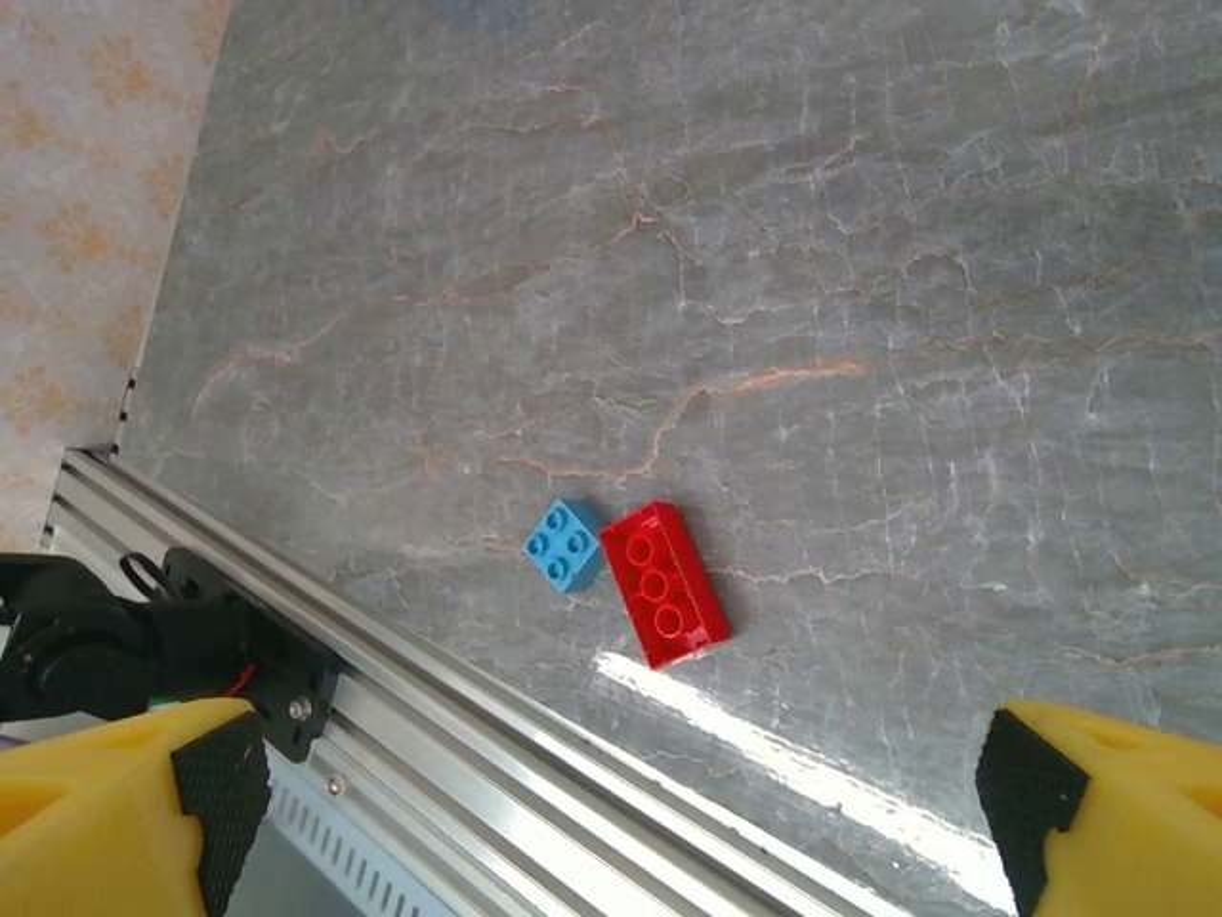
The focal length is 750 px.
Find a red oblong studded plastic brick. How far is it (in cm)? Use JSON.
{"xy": [667, 583], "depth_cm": 31.1}
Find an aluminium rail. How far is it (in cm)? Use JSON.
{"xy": [480, 747], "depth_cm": 38.3}
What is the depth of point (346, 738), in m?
0.434
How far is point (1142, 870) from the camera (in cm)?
6.6
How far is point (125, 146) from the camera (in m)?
0.632
